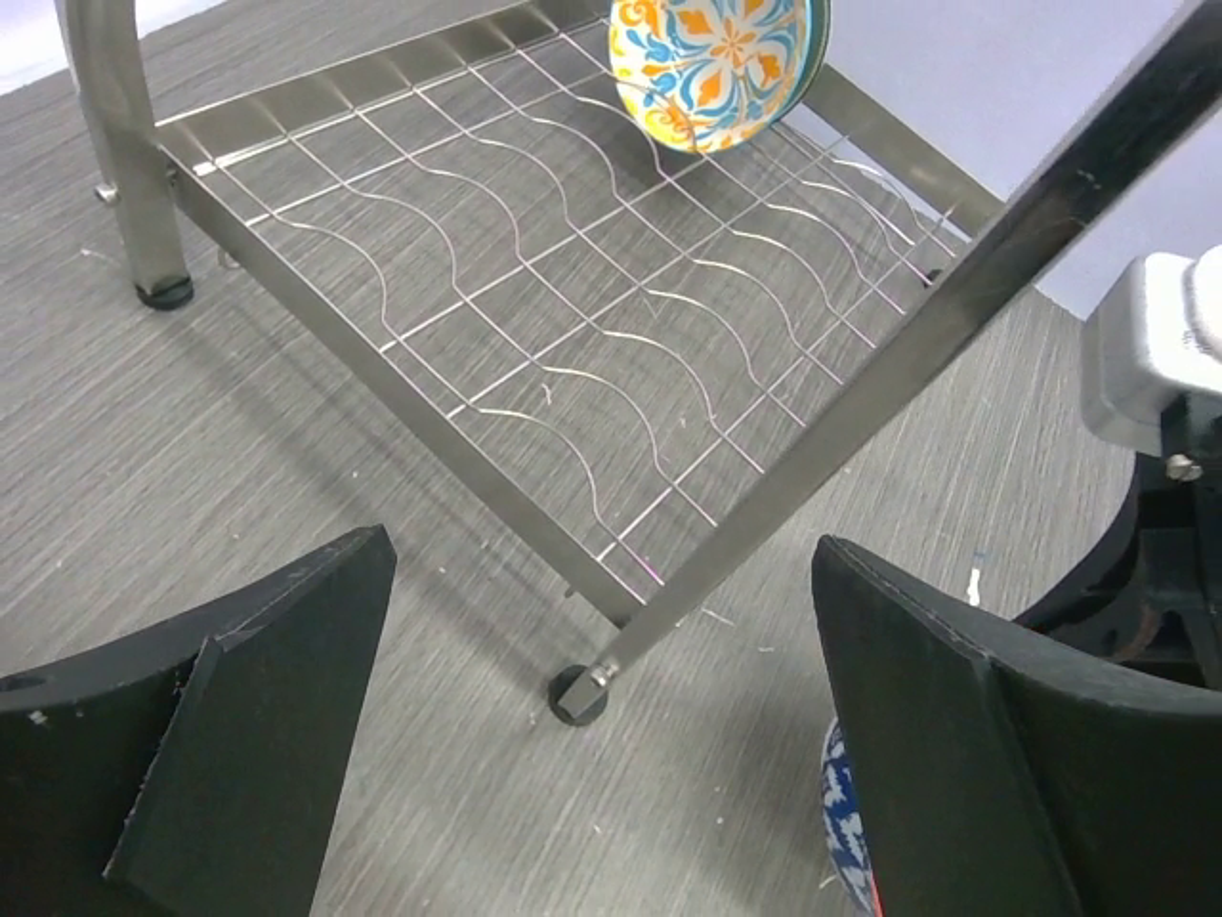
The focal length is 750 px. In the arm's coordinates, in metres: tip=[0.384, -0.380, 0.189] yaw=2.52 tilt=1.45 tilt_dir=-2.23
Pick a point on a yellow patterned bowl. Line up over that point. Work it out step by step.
Yellow patterned bowl: at (711, 71)
Spot straight below the gripper: (484, 733)
Offset right in the picture ≈ 0.086 m
Offset up in the picture ≈ 0.359 m
Picture right, in the arm's axes = (cos(yaw), sin(yaw)) = (cos(2.52), sin(2.52)) = (-0.813, 0.582)
Picture up, in the arm's axes = (-sin(yaw), cos(yaw)) = (-0.582, -0.813)
Move = offset right × picture right + offset up × picture up = 0.086 × (-0.813, 0.582) + 0.359 × (-0.582, -0.813) = (-0.279, -0.242) m
New position = tip + move = (0.384, -0.380) + (-0.279, -0.242) = (0.105, -0.622) m
Distance to move = √((-0.279)² + (-0.242)²) = 0.369 m
Already lined up (within 0.02 m)? 0.369 ≥ 0.02, so no
